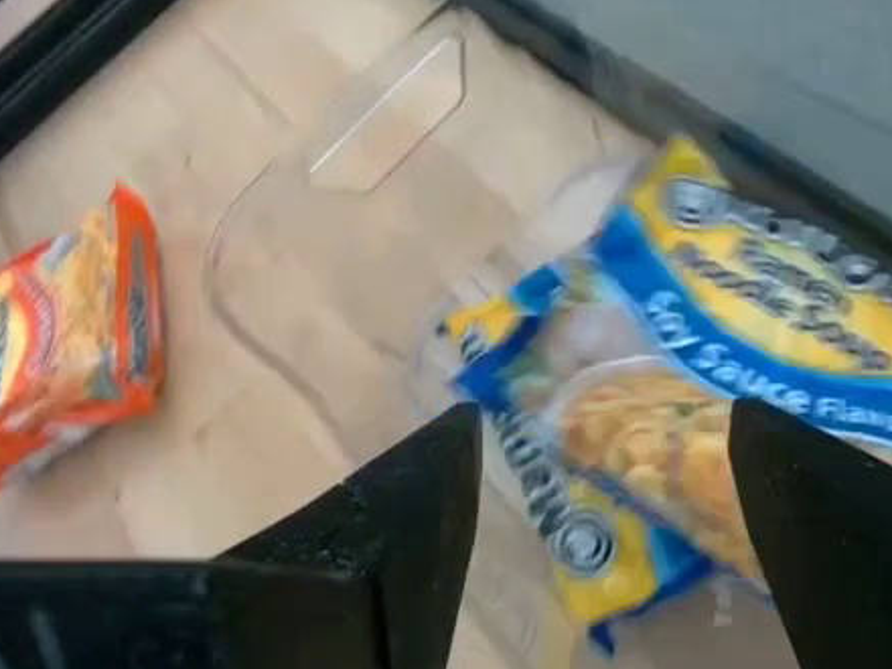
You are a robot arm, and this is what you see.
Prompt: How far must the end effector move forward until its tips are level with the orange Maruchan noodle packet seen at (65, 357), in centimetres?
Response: 18 cm

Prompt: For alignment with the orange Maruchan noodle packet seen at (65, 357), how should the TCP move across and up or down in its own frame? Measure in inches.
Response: left by 9 in / down by 3 in

